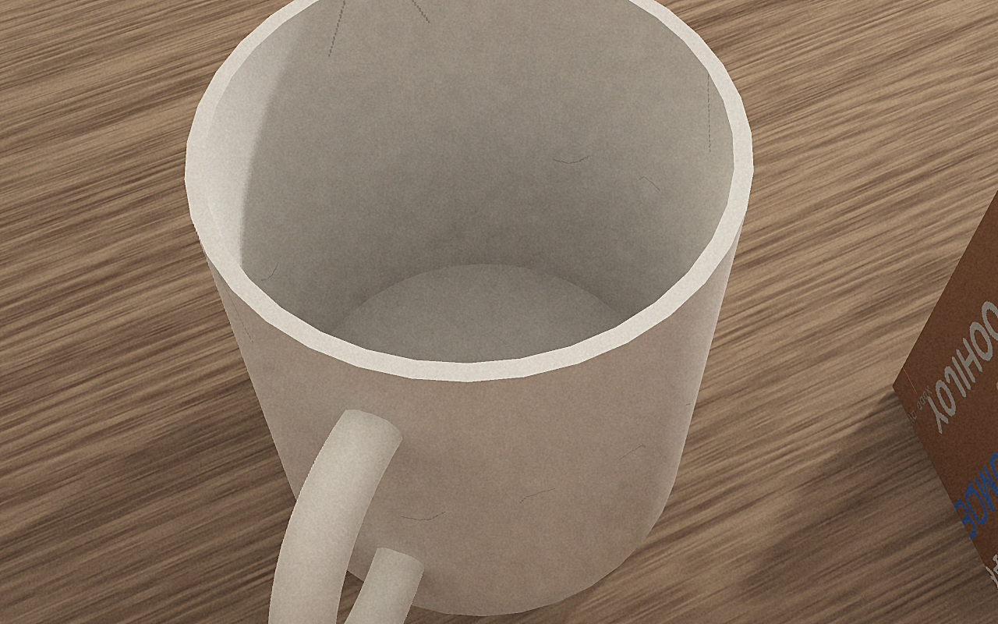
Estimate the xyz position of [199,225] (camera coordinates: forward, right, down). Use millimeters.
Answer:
(176, -45, -13)

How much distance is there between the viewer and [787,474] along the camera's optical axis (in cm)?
25.6

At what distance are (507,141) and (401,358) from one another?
9.6 cm

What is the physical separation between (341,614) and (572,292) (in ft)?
0.303

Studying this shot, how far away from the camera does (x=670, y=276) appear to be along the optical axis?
24.0cm

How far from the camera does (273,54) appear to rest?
0.662 feet

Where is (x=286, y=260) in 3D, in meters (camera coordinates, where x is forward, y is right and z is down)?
(0.237, -0.043, -0.010)

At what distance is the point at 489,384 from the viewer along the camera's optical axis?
0.529 ft

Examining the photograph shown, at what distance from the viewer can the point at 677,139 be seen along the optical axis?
21.3 cm

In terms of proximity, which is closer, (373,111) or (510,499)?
(510,499)

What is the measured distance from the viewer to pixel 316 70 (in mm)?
214

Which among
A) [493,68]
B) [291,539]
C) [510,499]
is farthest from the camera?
[493,68]

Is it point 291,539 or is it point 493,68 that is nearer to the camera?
point 291,539

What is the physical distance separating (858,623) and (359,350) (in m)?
0.133

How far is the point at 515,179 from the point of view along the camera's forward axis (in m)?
0.257

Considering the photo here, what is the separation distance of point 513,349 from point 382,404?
10.3 cm

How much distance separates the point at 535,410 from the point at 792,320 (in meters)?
0.128

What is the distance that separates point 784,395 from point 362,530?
0.349 ft

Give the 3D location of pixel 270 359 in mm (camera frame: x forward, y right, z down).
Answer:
(178, -35, 7)

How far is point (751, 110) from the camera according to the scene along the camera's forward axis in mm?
317

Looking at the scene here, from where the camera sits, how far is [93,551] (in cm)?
24.8

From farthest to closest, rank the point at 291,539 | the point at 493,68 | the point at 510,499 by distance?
1. the point at 493,68
2. the point at 510,499
3. the point at 291,539
